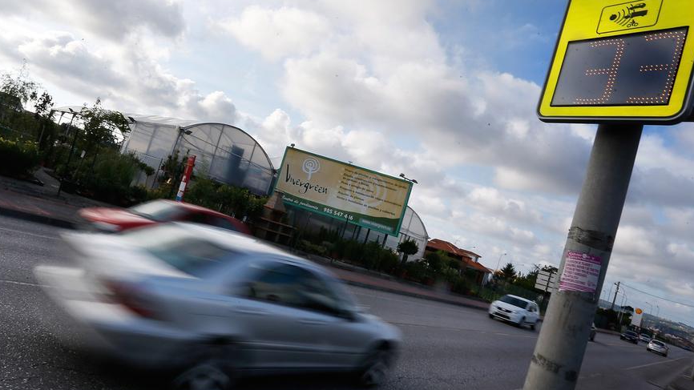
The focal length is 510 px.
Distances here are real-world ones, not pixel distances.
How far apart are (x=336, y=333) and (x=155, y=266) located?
224 centimetres

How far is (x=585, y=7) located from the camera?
4.46m

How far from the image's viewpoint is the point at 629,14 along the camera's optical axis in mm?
4140

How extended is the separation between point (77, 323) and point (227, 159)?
83.2 ft

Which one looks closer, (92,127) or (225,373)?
(225,373)

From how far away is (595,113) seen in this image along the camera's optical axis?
412 centimetres

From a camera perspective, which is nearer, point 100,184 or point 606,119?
point 606,119

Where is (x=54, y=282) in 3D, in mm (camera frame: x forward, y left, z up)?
(4889, 2898, -868)

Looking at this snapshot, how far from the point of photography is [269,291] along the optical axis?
16.5 ft

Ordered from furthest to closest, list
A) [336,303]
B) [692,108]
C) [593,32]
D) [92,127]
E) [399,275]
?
[399,275]
[92,127]
[336,303]
[593,32]
[692,108]

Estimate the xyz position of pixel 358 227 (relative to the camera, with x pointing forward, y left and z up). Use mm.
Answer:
(34748, -709, -2147)

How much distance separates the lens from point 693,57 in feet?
12.0

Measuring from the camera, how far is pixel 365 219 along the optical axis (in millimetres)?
33008

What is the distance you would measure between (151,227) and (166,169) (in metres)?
22.4

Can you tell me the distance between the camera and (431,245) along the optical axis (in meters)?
64.2

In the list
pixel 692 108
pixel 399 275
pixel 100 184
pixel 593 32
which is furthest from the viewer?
pixel 399 275

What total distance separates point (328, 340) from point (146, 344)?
225 cm

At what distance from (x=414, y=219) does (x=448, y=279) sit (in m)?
6.74

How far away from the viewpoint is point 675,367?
109 ft

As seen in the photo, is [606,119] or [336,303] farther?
[336,303]

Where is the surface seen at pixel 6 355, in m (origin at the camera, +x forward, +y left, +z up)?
(4.24, 2.94, -1.38)

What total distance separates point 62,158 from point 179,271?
76.4ft

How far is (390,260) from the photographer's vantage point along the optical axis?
1316 inches
